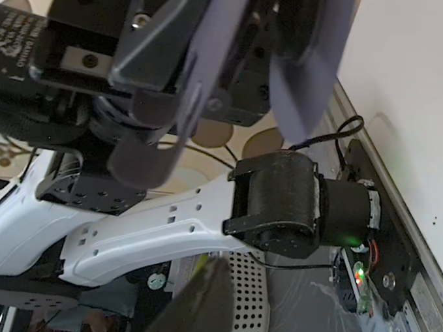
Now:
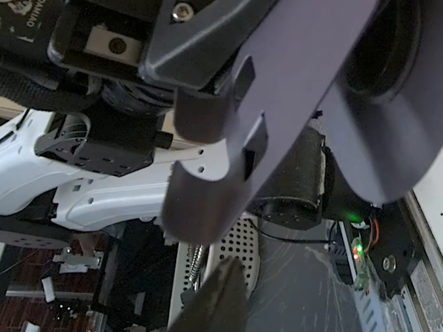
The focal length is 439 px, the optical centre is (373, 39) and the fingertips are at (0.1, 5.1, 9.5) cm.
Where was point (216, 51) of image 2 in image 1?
[168, 48]
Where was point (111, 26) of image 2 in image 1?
[84, 45]
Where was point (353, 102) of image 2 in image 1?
[286, 72]
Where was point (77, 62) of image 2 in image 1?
[55, 77]
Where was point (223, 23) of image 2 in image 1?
[170, 20]
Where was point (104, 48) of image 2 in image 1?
[78, 64]
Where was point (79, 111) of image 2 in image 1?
[70, 144]
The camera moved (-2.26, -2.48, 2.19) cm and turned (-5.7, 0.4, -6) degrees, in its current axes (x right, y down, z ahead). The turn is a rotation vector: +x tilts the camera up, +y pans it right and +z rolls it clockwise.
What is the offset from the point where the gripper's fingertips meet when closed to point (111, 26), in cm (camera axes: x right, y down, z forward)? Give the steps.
Same point in image 1: (84, 45)
Lens distortion: small
Without the rotation = (84, 45) rotated by (5.7, -0.4, 6) degrees = (81, -30)
Shift in y = -30 − 26 = -56 px
Pixels from centre = -30 − 39 = -69 px
Depth = (focal length × move down − pixels from centre × move ahead) / shift = (439 × (-2.48) − (-69) × 2.19) / (-56) = (-1088.72 − (-151.11)) / (-56) = -937.61 / (-56) = 16.7 cm
Right of the camera = (x − centre x) × depth / focal length = (111 − 373) × 16.7 / 439 = -10.0 cm
Down from the camera = (y − centre y) × depth / focal length = (26 − 39) × 16.7 / 439 = -0.5 cm
From the fingertips = (right, down, depth) − fingertips = (-10.0, -0.5, 16.7) − (0.1, 5.1, 9.5) = (-10.1, -5.6, 7.2) cm
Between the fingers? no
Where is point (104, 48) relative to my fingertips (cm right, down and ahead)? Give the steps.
Same point in image 1: (78, 64)
Lens distortion: small
Without the rotation = (78, 64) rotated by (5.7, -0.4, 6) degrees = (74, -11)
Shift in y = -11 − 48 = -59 px
Pixels from centre = -11 − 39 = -50 px
Depth = (focal length × move down − pixels from centre × move ahead) / shift = (439 × (-2.48) − (-50) × 2.19) / (-59) = (-1088.72 − (-109.5)) / (-59) = -979.22 / (-59) = 16.6 cm
Right of the camera = (x − centre x) × depth / focal length = (104 − 373) × 16.6 / 439 = -10.2 cm
Down from the camera = (y − centre y) × depth / focal length = (48 − 39) × 16.6 / 439 = 0.3 cm
From the fingertips = (right, down, depth) − fingertips = (-10.2, 0.3, 16.6) − (0.1, 5.1, 9.5) = (-10.3, -4.8, 7.1) cm
Between the fingers? no
